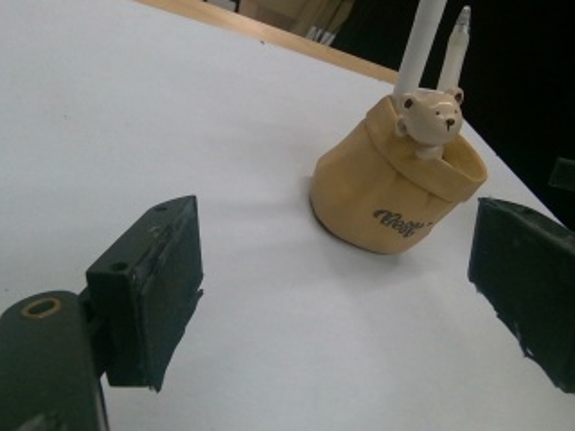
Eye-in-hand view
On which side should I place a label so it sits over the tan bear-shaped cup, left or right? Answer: Right
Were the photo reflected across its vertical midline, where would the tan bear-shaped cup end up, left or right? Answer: Left
